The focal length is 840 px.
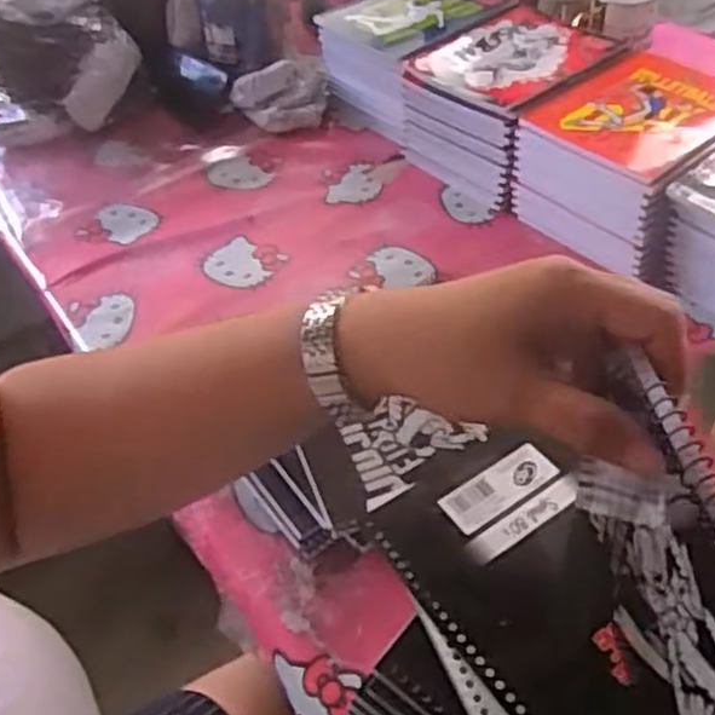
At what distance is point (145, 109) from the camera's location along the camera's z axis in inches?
42.25

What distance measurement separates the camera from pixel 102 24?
0.99 metres

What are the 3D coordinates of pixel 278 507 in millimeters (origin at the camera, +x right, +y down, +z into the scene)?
(-58, 109, 640)

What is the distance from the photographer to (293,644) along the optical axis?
57.7 centimetres

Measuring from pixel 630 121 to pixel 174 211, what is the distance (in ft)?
1.57

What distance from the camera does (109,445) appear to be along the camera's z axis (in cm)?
39.5

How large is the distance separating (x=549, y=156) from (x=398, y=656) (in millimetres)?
526

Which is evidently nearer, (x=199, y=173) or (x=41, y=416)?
(x=41, y=416)

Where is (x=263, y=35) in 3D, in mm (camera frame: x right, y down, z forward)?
(-126, -429, 1081)

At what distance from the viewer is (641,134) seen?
751 millimetres

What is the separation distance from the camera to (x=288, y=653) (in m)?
0.58

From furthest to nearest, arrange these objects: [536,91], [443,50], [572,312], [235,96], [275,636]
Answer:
[235,96] > [443,50] > [536,91] > [275,636] > [572,312]

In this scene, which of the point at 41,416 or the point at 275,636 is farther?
the point at 275,636

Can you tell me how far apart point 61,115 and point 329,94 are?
0.32 metres

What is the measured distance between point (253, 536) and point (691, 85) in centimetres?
60.3

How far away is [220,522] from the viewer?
647 mm

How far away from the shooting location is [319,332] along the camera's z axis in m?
0.35

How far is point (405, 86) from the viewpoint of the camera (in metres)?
0.88

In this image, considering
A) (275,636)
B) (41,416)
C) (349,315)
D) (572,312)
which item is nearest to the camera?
(572,312)

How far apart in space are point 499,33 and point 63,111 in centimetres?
51.7

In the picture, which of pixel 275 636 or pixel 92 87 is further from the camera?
pixel 92 87

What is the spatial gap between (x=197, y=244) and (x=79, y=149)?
271 mm

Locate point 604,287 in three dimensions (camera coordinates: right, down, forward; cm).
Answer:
(9.1, -2.6, 30.7)
